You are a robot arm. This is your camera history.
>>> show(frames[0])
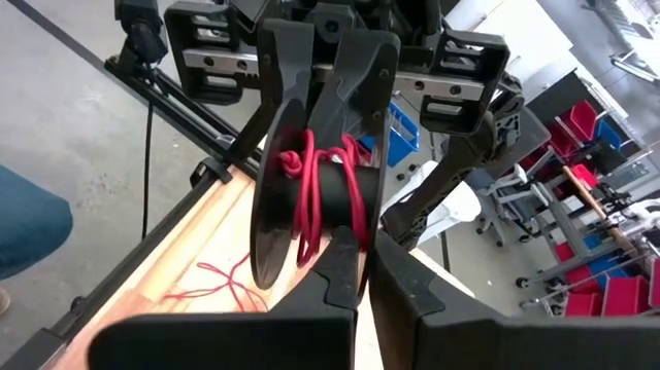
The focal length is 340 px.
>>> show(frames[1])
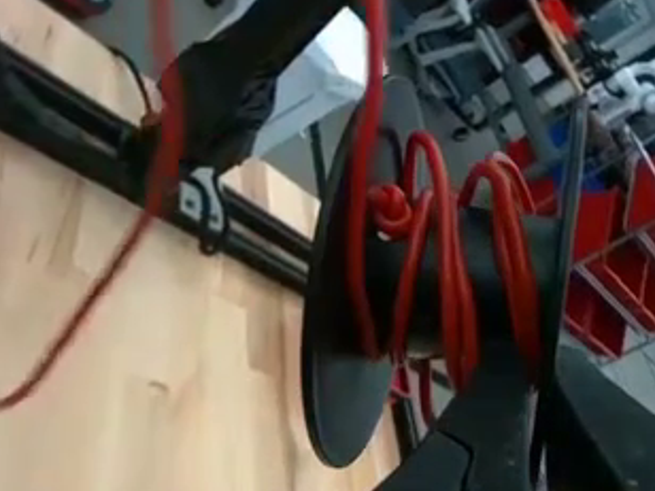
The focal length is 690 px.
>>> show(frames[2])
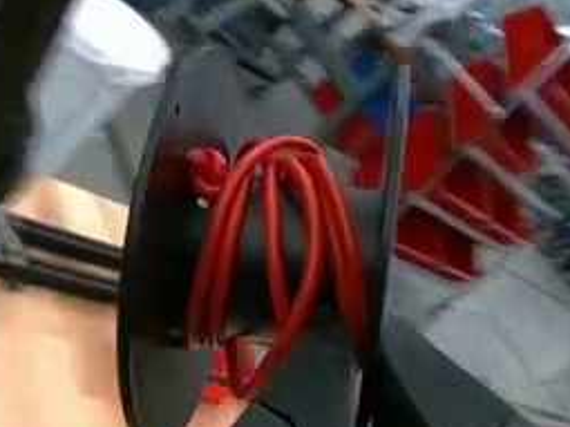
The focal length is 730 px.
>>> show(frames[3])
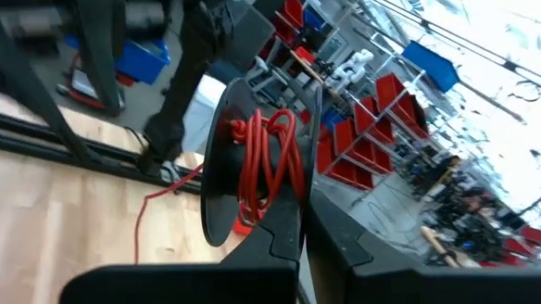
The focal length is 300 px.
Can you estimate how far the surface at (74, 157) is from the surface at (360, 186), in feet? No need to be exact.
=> 12
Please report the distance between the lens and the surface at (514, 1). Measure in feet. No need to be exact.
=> 11
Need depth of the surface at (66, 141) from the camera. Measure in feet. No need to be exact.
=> 2
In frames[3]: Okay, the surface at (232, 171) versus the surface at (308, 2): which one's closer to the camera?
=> surface at (232, 171)
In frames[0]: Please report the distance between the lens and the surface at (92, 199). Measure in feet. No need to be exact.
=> 4
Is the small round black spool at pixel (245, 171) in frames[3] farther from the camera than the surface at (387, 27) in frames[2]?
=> no
